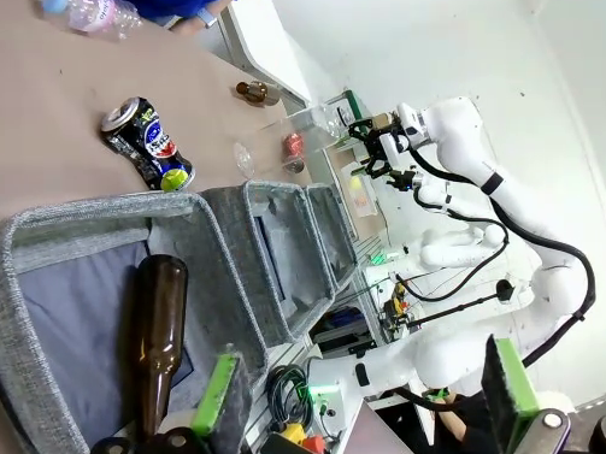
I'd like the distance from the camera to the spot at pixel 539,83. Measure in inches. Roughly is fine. around 131 in
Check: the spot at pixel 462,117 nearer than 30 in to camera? nope
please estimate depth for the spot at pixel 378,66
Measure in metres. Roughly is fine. around 3.83 m
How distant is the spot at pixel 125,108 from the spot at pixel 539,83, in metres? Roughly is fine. around 3.82 m
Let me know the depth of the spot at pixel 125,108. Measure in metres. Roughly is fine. around 0.47 m
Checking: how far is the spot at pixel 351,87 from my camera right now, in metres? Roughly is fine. around 3.93 m
